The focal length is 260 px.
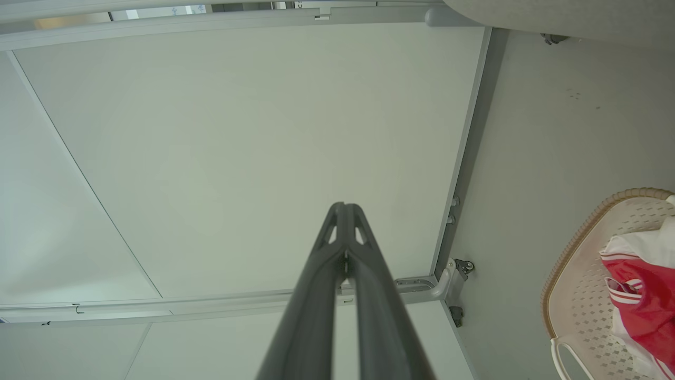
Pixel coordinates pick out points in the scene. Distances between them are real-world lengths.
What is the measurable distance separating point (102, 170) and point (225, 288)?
647mm

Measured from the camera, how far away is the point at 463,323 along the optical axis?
105.9cm

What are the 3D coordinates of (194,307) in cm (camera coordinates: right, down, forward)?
(-61.9, 41.9, 107.8)

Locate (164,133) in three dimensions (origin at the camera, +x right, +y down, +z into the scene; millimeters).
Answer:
(-505, -221, 729)

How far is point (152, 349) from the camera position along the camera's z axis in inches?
36.75

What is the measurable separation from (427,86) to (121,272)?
4.346 ft

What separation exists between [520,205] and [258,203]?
809 mm

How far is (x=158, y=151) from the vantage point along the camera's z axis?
757 mm

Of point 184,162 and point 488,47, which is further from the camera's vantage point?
point 184,162

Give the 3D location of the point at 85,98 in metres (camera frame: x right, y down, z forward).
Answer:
(-0.683, -0.300, 0.654)

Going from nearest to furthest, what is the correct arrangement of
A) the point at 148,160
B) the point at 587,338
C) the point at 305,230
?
the point at 587,338 → the point at 148,160 → the point at 305,230

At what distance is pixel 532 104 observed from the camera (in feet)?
2.041

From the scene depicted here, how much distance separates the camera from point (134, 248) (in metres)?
0.977

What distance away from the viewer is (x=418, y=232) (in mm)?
1026

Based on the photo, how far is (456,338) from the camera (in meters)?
0.932

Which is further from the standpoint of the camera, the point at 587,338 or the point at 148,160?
the point at 148,160

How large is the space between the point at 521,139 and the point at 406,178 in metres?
0.338

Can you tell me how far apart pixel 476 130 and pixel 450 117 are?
14.5 cm

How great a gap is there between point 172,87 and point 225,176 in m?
0.279

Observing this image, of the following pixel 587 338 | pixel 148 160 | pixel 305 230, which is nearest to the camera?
pixel 587 338

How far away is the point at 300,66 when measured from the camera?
26.10 inches

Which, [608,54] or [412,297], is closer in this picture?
[608,54]

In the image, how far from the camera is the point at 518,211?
708 millimetres
